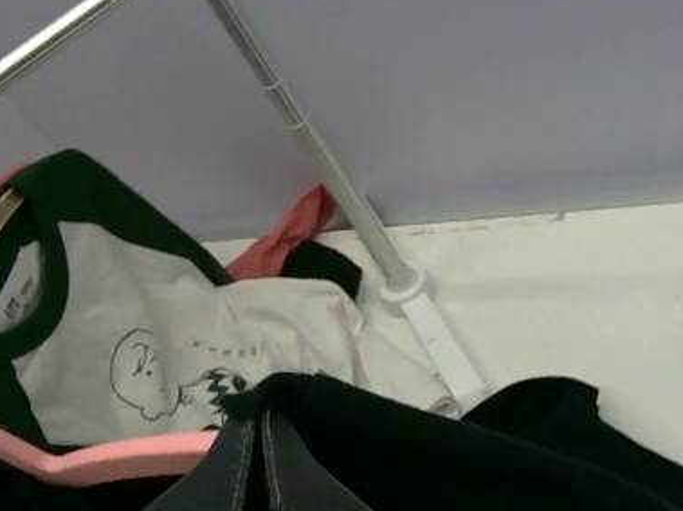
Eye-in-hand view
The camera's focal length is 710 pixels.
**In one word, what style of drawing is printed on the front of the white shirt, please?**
Cartoon

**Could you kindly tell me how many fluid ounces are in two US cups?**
Two US cups contain 16 US fluid ounces.

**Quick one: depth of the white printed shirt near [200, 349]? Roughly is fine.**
Approx. 0.76 metres

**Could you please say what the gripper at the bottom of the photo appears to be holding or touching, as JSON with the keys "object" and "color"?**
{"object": "fabric", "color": "black"}

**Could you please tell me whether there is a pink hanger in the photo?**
Yes, there is a pink hanger near the bottom left.

